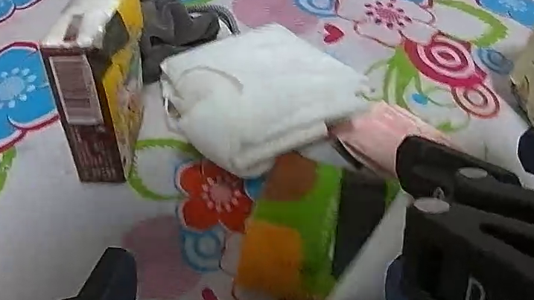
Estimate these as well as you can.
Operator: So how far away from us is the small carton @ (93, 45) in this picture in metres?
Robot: Looks like 0.146 metres.
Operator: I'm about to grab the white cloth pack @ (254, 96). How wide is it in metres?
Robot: Somewhere near 0.074 metres.
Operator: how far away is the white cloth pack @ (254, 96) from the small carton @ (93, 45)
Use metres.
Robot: Roughly 0.069 metres.
